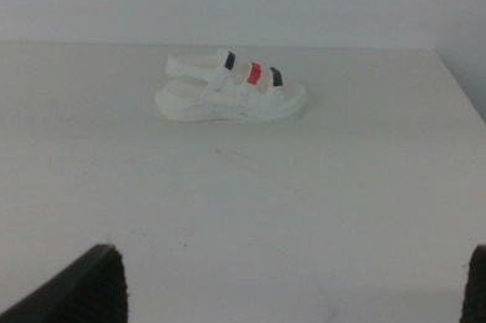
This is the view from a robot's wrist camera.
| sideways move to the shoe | Left: 3.7 cm. |
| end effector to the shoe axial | 35.5 cm. |
